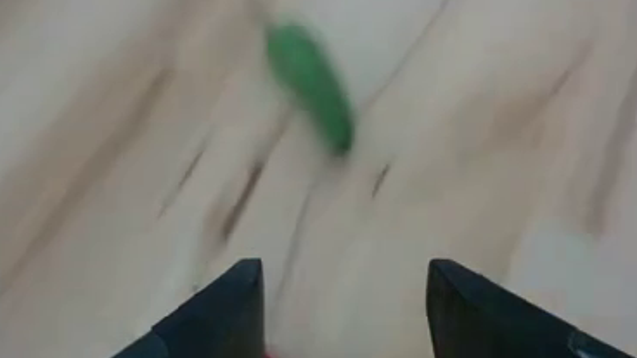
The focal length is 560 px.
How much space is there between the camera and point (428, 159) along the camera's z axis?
17.7 centimetres

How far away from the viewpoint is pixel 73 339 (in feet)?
0.508

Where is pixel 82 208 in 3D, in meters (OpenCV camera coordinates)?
(-0.074, 0.009, 0.173)

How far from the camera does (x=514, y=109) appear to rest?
7.26 inches

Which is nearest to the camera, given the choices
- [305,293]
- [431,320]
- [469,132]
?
[431,320]

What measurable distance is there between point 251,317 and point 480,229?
0.100m

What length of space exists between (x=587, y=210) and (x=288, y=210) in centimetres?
8.9

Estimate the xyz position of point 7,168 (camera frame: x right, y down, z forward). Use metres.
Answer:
(-0.102, -0.003, 0.180)

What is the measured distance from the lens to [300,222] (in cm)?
16.9

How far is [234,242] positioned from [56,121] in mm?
77

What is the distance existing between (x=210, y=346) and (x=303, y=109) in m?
0.125

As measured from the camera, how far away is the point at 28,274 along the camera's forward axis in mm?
164

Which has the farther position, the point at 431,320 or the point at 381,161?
the point at 381,161

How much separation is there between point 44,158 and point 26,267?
0.123 feet

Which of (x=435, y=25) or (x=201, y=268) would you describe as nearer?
(x=201, y=268)

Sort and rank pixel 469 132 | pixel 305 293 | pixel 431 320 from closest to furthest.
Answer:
1. pixel 431 320
2. pixel 305 293
3. pixel 469 132

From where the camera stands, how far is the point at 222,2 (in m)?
0.208

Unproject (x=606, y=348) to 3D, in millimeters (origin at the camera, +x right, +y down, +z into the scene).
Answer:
(36, 21, 71)

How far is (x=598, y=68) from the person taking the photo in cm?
19.1

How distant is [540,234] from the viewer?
0.544 ft

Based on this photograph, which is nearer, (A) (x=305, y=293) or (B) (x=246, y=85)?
(A) (x=305, y=293)

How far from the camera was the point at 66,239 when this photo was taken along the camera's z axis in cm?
16.8

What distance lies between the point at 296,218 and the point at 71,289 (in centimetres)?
7.0
